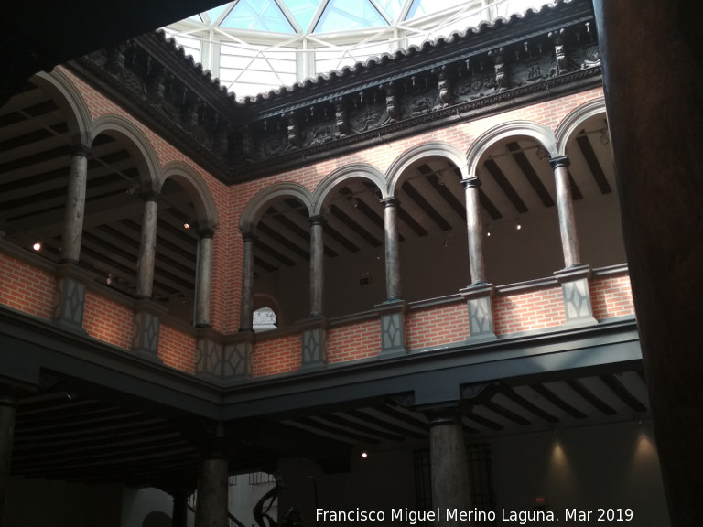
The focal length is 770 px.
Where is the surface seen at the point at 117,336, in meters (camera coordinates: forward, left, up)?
(10.71, 3.20, -1.00)

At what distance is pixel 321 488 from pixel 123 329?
6.93 metres

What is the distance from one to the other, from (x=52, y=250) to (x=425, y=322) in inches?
351

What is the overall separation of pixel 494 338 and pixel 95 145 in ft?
22.9

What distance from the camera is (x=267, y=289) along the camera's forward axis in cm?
1795

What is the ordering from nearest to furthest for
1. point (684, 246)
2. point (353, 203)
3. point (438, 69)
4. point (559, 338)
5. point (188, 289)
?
1. point (684, 246)
2. point (559, 338)
3. point (438, 69)
4. point (353, 203)
5. point (188, 289)

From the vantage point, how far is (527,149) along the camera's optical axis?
13.4 metres

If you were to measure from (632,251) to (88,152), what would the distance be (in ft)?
33.3

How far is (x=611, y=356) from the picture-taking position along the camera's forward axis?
9.96 meters

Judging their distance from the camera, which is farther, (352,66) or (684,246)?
(352,66)

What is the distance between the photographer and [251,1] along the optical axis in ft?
65.6

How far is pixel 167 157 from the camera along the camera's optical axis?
12.6m

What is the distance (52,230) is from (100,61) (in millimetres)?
4828

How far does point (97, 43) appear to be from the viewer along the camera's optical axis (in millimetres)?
4082

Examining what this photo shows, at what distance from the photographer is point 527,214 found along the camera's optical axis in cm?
1586

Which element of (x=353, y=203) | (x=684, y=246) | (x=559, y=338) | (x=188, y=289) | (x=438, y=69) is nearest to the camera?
(x=684, y=246)

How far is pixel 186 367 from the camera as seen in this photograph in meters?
11.9

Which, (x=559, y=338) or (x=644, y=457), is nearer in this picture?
(x=559, y=338)

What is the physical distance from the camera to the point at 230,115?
13.9 metres

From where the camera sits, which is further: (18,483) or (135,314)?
(18,483)

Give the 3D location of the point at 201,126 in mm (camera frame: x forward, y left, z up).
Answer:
(13587, 2608, 2386)

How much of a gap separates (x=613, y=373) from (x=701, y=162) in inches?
362

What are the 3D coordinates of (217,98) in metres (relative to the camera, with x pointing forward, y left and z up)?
(13.54, 2.33, 2.87)
